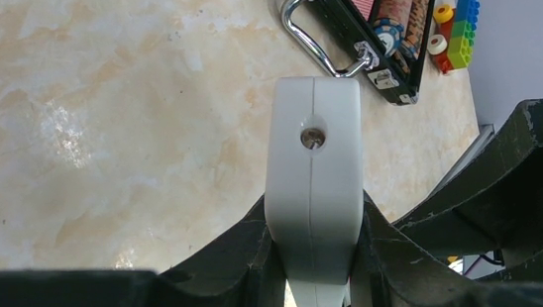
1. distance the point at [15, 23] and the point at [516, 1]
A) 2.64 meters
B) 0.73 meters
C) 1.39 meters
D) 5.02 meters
B) 0.73 meters
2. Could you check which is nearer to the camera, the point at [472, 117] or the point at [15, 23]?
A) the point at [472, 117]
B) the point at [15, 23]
B) the point at [15, 23]
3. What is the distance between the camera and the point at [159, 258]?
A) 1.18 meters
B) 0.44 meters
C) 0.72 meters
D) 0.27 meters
D) 0.27 meters
